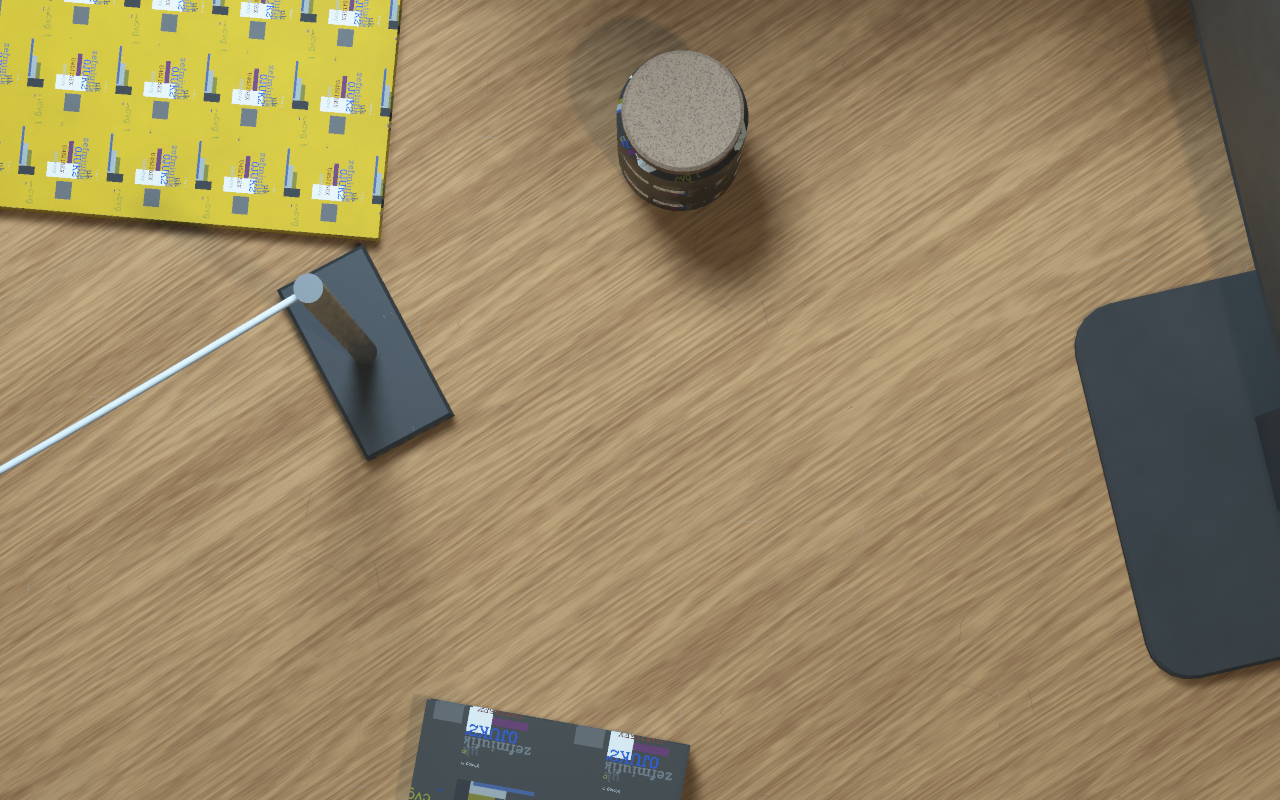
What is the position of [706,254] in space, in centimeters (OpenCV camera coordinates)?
(3.8, -8.4, 182.7)

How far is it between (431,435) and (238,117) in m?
0.21

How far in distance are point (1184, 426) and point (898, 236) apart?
0.645ft

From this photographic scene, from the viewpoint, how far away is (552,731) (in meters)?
1.77

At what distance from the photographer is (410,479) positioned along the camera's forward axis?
1.82 meters

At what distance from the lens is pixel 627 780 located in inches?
69.67

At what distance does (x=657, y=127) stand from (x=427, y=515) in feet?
0.91

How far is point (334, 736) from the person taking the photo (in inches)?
71.04

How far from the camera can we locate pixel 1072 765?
1803mm

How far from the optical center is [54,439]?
5.050ft

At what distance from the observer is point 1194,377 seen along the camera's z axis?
1811 millimetres

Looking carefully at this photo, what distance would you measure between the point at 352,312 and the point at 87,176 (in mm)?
172

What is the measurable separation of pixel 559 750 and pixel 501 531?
13.3cm

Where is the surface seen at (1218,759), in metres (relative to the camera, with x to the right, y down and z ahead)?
(0.330, 0.205, 1.803)

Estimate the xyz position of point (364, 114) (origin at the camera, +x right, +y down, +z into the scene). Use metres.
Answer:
(-0.158, -0.164, 1.818)

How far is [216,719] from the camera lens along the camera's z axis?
180.5 centimetres

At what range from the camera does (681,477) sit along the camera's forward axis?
71.52 inches

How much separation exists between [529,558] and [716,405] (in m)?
0.14
